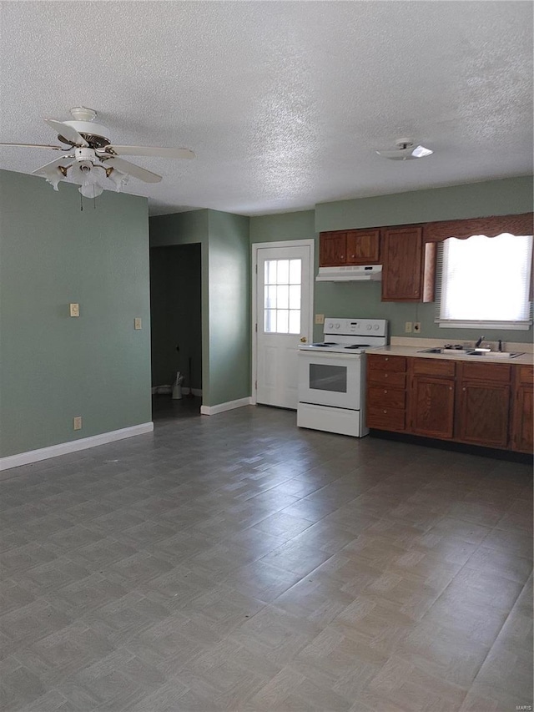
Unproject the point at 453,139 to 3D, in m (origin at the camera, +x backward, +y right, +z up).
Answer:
(-3.48, 1.21, 1.41)

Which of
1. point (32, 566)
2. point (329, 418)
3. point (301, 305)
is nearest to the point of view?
point (32, 566)

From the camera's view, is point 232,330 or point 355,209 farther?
point 232,330

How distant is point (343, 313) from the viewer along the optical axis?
6.10m

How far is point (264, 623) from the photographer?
2352 millimetres

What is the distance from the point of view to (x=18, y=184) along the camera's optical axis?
4340 mm

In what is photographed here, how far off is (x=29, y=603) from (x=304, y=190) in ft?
13.5

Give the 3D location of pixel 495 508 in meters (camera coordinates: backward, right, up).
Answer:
(-3.63, 1.55, -1.04)

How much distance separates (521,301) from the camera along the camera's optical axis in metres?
4.83

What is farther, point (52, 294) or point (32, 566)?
point (52, 294)

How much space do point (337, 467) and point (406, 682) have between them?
2.52 metres

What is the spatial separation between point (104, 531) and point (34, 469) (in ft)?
4.83

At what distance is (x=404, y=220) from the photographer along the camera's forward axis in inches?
206

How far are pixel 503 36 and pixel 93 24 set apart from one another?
1.61 m

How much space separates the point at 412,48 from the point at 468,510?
2.80 m

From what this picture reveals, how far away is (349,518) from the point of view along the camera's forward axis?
3.45 meters

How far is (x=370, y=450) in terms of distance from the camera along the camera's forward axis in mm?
5004

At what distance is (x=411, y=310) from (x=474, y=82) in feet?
10.2

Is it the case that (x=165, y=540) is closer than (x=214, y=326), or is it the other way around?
(x=165, y=540)

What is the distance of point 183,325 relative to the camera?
783 centimetres

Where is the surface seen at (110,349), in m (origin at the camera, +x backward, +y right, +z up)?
(-5.21, -1.53, 0.07)

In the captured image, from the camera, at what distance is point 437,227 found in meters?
5.09

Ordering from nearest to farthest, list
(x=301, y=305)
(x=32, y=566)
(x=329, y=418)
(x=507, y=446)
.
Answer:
(x=32, y=566)
(x=507, y=446)
(x=329, y=418)
(x=301, y=305)
